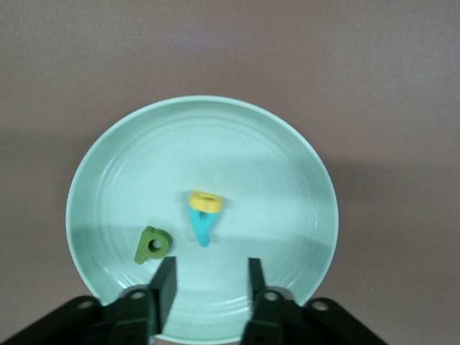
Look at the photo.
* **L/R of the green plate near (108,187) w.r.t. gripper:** left
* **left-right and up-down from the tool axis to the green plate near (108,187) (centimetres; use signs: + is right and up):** (-8.0, 4.4)
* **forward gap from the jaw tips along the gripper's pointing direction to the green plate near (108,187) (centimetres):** 4.9
